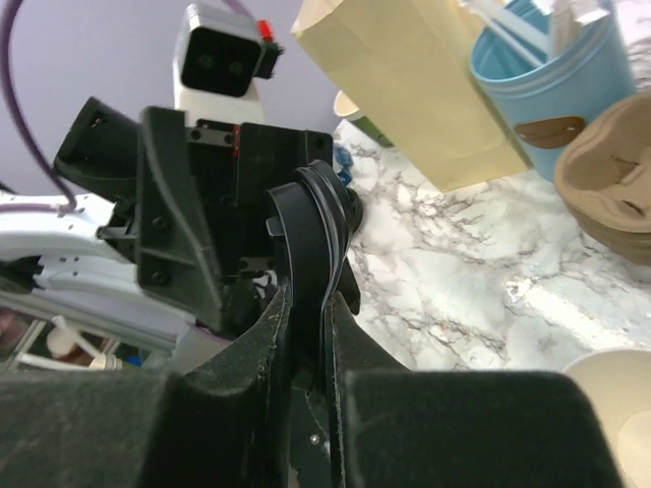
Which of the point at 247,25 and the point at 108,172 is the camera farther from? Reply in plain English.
The farther one is the point at 108,172.
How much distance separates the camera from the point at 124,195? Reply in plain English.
It's roughly 28.8 centimetres from the lens.
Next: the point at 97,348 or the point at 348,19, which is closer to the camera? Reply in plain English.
It's the point at 348,19.
